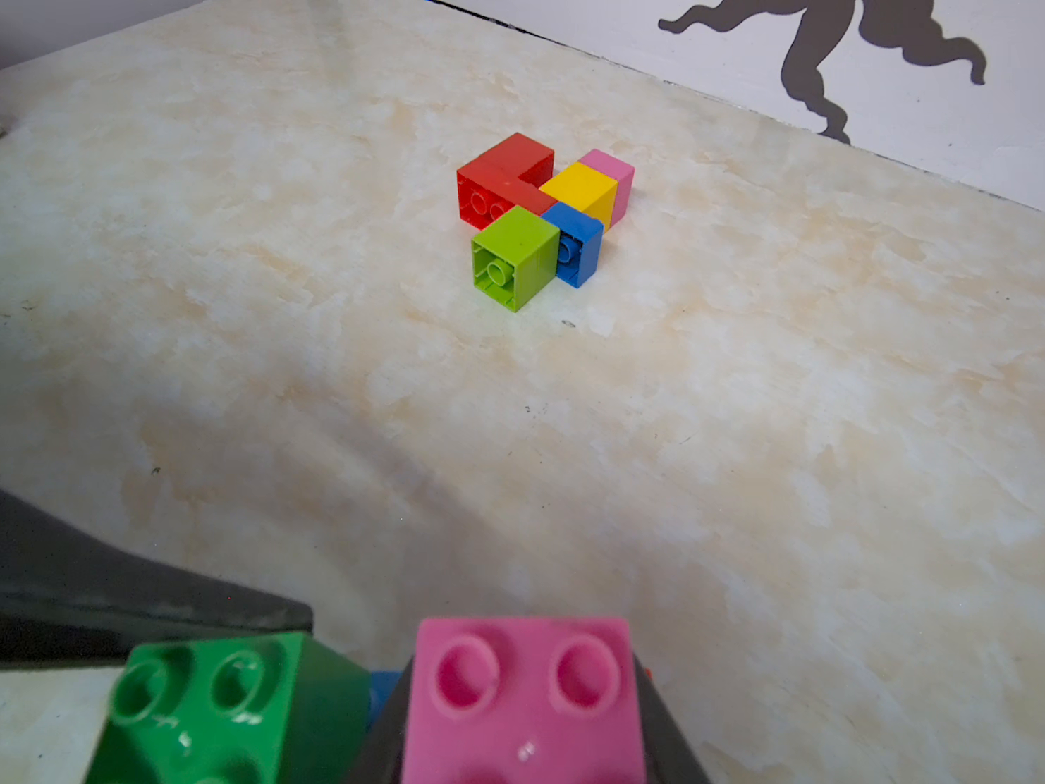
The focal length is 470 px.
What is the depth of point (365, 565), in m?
0.191
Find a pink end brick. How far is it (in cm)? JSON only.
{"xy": [524, 747], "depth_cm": 6.2}
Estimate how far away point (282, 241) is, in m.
0.295
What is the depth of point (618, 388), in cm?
24.2
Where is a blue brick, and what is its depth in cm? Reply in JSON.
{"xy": [581, 230], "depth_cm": 26.0}
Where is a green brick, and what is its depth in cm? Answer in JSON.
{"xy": [515, 248], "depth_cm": 24.9}
